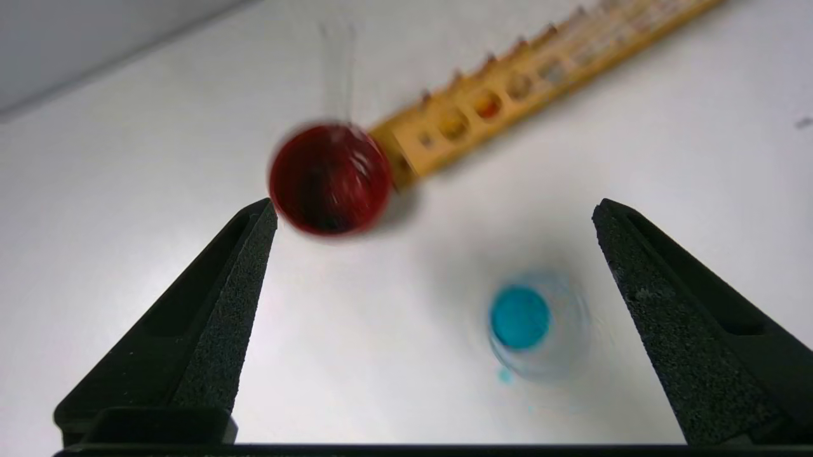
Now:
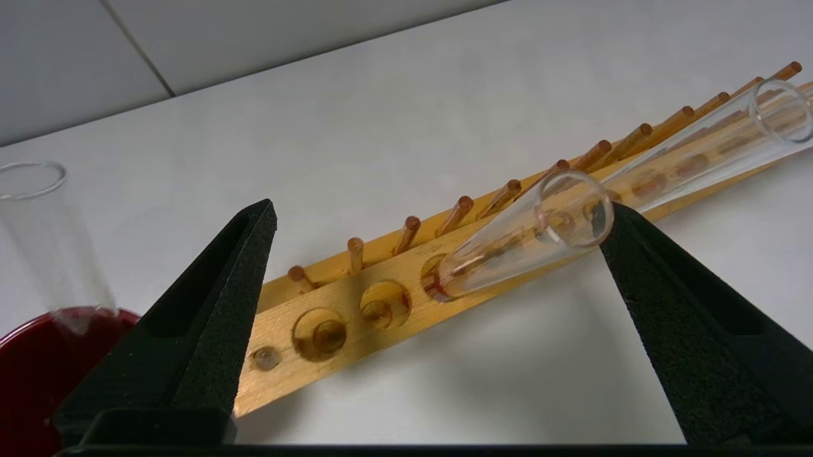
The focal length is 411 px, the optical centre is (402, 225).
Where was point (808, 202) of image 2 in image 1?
[747, 31]
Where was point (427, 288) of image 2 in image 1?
[508, 94]
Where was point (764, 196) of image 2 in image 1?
[717, 29]
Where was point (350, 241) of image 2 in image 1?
[455, 73]
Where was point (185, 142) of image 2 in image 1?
[296, 27]
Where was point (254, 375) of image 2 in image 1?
[422, 149]
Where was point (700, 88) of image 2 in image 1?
out of view
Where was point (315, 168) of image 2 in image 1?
[396, 38]
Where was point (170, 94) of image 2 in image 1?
out of view
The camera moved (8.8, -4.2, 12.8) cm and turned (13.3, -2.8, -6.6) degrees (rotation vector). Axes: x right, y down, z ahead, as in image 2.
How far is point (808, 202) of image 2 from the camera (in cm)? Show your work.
Match in image 1: (747, 31)
Lens distortion: small
Without the rotation = (747, 31) rotated by (-13.3, 2.8, 6.6) degrees = (772, 172)
Shift in x = 772 − 808 = -36 px
Pixels from centre = 772 − 402 = 370 px
Depth = (focal length × move right − pixels from centre × move ahead) / shift = (411 × 8.8 − 370 × 12.8) / (-36) = (3616.8 − 4736) / (-36) = -1119.2 / (-36) = 31.1 cm
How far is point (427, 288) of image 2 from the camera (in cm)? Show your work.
Match in image 1: (508, 94)
Lens distortion: small
Without the rotation = (508, 94) rotated by (-13.3, 2.8, 6.6) degrees = (533, 206)
Shift in x = 533 − 427 = 106 px
Pixels from centre = 533 − 402 = 131 px
Depth = (focal length × move right − pixels from centre × move ahead) / shift = (411 × 8.8 − 131 × 12.8) / 106 = (3616.8 − 1676.8) / 106 = 1940 / 106 = 18.3 cm
